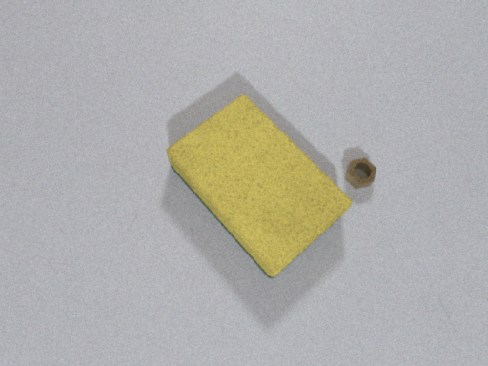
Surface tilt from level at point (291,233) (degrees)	0
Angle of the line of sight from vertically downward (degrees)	22
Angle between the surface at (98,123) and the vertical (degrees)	90
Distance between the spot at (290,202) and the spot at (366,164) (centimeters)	7
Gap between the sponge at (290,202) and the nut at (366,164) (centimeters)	2
